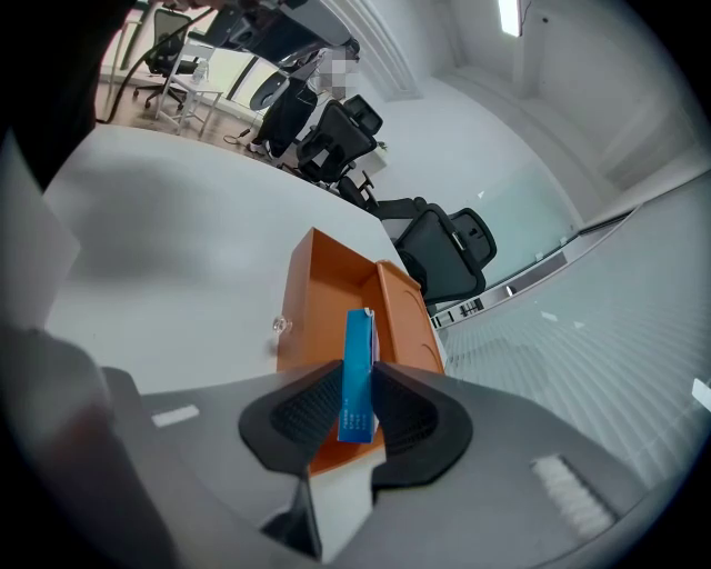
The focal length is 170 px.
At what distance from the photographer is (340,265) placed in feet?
0.88

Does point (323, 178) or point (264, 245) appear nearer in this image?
point (264, 245)

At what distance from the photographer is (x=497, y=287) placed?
136.0 cm

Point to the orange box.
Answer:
[333, 291]

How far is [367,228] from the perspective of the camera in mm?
530

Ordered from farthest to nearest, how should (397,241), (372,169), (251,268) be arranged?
1. (372,169)
2. (397,241)
3. (251,268)

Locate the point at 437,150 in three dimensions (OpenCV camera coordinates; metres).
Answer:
(0.982, -1.617, 1.653)

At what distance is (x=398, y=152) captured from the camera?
6.422ft

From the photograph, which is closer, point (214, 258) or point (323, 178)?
point (214, 258)

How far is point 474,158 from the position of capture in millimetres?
1413

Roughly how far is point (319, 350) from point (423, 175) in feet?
7.47

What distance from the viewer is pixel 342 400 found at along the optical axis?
0.10 meters

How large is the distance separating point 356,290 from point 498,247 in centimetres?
181.9

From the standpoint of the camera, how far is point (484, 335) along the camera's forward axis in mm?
556

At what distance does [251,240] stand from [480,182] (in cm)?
216.0

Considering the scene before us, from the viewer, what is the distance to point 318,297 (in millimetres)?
232

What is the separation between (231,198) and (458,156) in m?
2.33

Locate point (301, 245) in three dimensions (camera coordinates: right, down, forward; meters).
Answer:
(-0.076, -0.048, 0.215)
